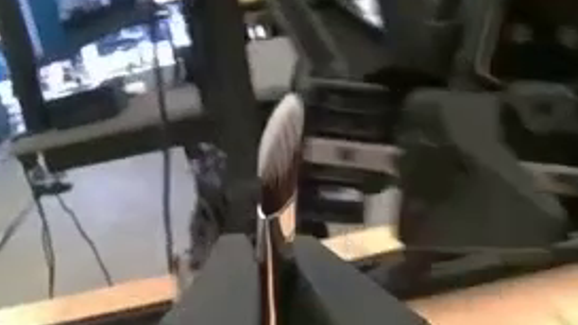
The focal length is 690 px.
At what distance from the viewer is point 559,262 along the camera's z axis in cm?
67.6

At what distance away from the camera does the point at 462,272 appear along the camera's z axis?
66.8cm

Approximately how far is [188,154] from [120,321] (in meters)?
0.394

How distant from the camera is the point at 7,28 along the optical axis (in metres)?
0.989

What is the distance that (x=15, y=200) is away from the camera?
4117 mm

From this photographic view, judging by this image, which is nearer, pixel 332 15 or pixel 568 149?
pixel 568 149

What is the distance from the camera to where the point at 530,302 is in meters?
0.624

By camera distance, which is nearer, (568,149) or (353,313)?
(353,313)

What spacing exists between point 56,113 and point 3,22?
0.173 metres

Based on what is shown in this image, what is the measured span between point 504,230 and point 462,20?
128mm

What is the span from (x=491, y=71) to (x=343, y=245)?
1.645 ft

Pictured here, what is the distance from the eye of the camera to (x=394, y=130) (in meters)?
0.269

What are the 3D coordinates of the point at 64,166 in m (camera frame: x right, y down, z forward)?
(-0.369, 0.007, 1.096)

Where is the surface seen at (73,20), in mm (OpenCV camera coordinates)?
(-364, -240, 1118)

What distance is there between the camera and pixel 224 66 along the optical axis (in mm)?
560

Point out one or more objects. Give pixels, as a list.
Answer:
- shaft [268, 224]

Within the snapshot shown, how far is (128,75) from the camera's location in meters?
1.198

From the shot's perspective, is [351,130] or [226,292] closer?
[226,292]
